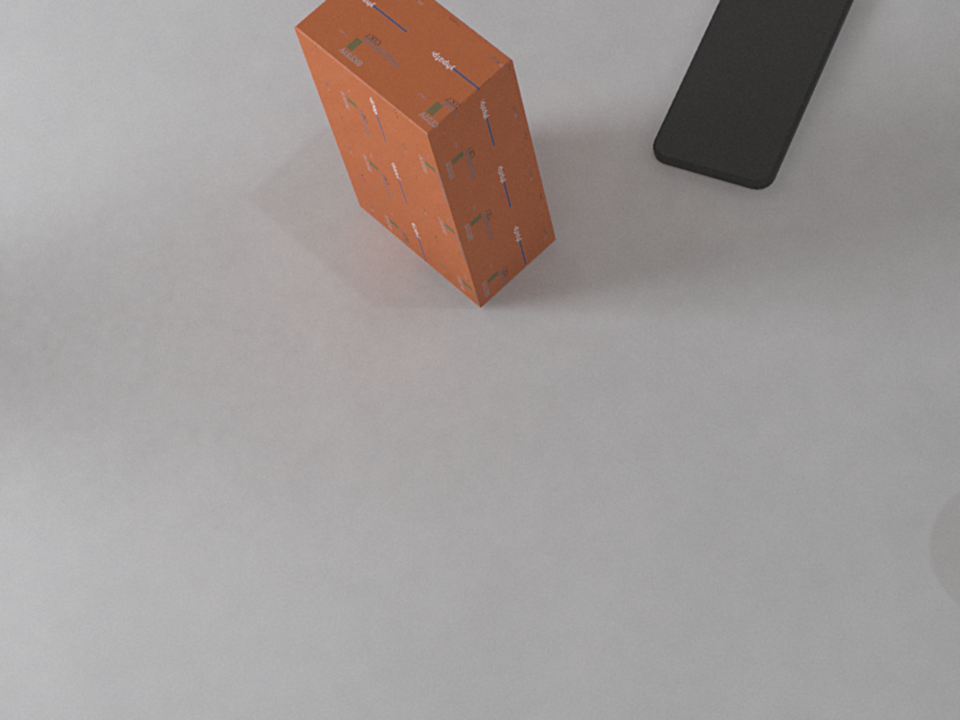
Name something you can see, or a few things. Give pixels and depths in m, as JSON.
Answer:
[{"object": "box", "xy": [431, 136], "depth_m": 1.258}]

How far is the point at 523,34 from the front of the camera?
1502 mm

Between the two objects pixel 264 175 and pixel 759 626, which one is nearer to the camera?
pixel 759 626

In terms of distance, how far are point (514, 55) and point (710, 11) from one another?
12.3 centimetres

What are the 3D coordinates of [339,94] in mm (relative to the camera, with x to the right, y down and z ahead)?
(-77, -145, 1325)

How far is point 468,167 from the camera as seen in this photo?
130.4 centimetres

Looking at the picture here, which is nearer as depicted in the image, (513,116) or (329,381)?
(513,116)

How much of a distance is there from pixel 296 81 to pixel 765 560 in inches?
17.24

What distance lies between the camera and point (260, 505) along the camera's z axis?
137.4 cm

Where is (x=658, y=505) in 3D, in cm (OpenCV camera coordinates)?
(9.8, 8.0, 133.6)

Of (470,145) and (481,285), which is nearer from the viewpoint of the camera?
(470,145)

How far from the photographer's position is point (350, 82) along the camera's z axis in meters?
1.293

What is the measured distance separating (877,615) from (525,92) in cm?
40.1

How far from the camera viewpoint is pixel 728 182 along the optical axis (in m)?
1.426

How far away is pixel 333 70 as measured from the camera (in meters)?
1.301

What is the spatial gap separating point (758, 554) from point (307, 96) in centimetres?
41.9

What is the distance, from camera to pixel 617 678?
1.291m

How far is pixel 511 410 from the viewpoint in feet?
4.521
